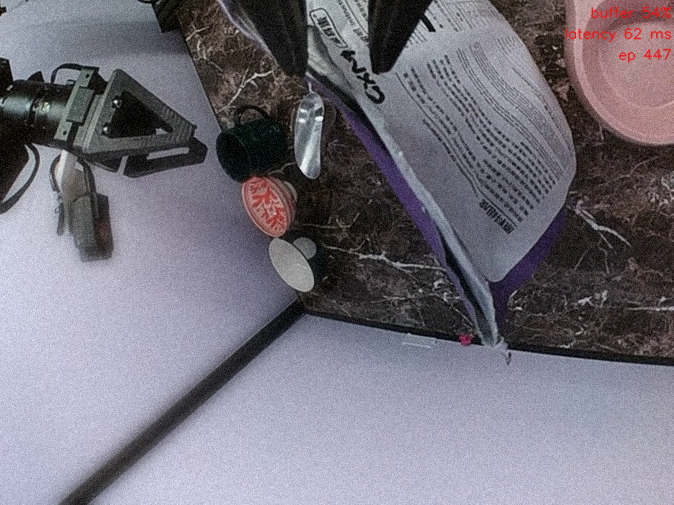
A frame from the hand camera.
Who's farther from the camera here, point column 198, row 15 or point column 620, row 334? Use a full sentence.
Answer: Comparing how far point column 198, row 15 and point column 620, row 334 are from the camera, the farther is point column 198, row 15.
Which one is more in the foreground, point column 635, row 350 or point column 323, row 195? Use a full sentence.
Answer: The nearer to the camera, of point column 635, row 350 and point column 323, row 195, is point column 635, row 350.
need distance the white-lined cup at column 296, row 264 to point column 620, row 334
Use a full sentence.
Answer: Point column 620, row 334 lies at a distance from the white-lined cup at column 296, row 264 of about 51.9 cm.
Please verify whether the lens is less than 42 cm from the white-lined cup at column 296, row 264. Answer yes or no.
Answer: No.
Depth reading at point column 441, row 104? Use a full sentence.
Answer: The range from the camera to point column 441, row 104 is 15.6 cm.
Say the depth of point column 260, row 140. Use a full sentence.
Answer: The distance between the lens and point column 260, row 140 is 52.3 cm.
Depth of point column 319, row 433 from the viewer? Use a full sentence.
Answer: Measured from the camera, point column 319, row 433 is 52.4 cm away.
